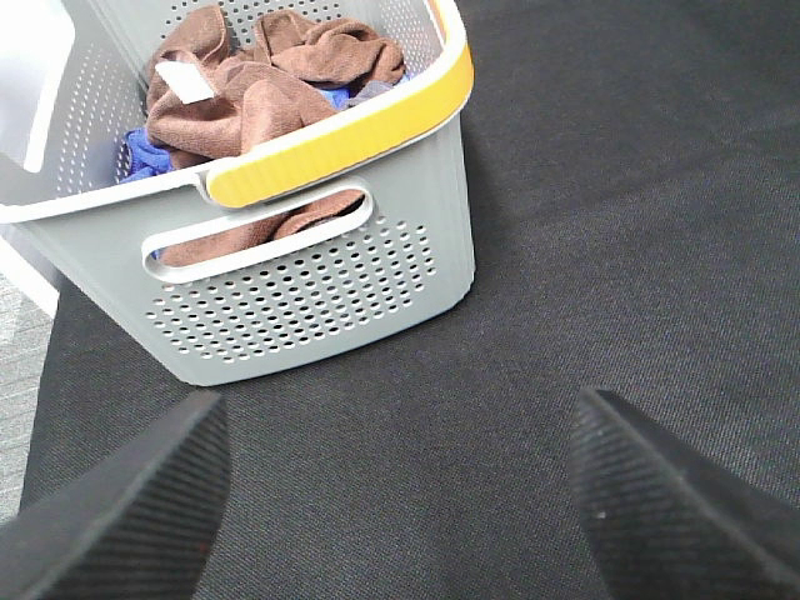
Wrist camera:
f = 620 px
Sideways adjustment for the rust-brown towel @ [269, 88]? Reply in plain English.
Seen from the wrist camera, the rust-brown towel @ [269, 88] is offset from the fingertips by 81 millimetres to the left.

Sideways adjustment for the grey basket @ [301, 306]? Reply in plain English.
Seen from the wrist camera, the grey basket @ [301, 306] is offset from the fingertips by 56 millimetres to the left.

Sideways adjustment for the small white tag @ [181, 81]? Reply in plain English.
Seen from the wrist camera, the small white tag @ [181, 81] is offset from the fingertips by 133 millimetres to the left.

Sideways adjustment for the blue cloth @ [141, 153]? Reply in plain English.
Seen from the wrist camera, the blue cloth @ [141, 153] is offset from the fingertips by 197 millimetres to the left.

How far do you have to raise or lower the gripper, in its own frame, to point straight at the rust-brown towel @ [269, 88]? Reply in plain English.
From the hand camera's perspective, the rust-brown towel @ [269, 88] is offset from the gripper centerline by 41 millimetres up.

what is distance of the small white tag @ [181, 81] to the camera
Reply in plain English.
The estimated depth of the small white tag @ [181, 81] from the camera is 395 millimetres.

